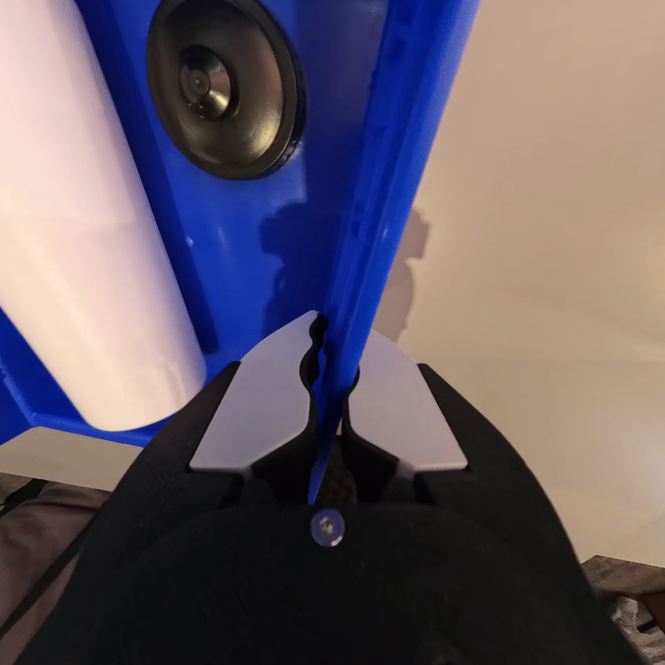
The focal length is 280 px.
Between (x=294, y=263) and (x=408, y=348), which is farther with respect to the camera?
(x=408, y=348)

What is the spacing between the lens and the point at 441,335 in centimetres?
19.2

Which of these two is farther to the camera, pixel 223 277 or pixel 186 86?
pixel 223 277

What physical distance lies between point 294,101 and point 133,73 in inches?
3.24

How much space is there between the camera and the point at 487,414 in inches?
8.89

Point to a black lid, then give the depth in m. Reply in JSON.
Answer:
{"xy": [227, 93], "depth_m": 0.117}

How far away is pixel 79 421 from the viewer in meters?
0.204

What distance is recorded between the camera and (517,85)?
0.397 feet

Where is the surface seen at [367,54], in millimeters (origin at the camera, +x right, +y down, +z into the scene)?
(15, -118, 118)

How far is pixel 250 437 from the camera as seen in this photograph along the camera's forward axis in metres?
0.071

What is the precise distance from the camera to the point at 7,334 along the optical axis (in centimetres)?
17.2

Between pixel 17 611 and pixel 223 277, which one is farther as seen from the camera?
pixel 17 611

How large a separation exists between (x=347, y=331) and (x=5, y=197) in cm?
13.7

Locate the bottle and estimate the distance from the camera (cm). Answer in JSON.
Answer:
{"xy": [82, 230], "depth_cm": 11.8}

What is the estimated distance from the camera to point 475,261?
16.3 centimetres

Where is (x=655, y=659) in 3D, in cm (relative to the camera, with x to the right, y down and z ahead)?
(269.7, 273.2, 233.2)

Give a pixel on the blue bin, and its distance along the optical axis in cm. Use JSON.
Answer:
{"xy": [230, 251], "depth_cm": 16.9}

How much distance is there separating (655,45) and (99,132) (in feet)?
0.746

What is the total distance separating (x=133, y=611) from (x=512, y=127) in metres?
0.197

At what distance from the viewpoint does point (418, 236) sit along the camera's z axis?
0.522 feet
